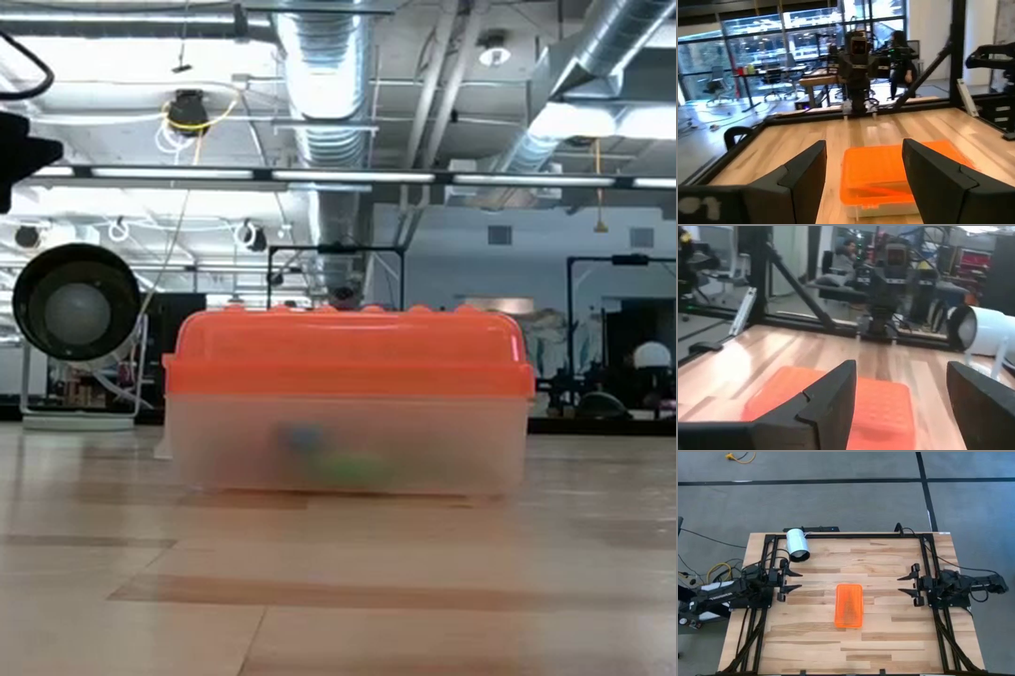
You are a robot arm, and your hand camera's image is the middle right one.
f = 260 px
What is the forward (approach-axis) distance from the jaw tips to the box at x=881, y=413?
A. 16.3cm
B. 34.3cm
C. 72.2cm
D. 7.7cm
A.
